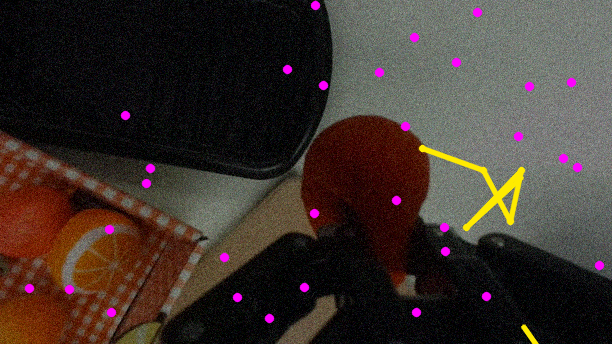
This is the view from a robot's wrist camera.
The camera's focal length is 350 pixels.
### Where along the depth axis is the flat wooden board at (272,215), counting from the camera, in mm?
290 millimetres

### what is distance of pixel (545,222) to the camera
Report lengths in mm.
333 millimetres

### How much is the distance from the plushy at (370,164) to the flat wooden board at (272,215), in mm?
166 millimetres

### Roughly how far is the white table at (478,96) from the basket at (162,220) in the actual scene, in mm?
273 millimetres

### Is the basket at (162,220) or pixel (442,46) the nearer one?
the basket at (162,220)

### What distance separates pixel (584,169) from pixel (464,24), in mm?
181 millimetres

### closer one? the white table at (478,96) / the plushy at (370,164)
the plushy

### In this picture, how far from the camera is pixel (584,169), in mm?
330 millimetres

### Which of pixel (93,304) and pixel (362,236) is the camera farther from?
pixel (93,304)

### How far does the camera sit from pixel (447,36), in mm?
297 millimetres

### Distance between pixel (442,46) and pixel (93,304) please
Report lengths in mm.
358 millimetres

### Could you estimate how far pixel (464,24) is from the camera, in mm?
297 millimetres

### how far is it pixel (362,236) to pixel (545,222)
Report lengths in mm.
294 millimetres

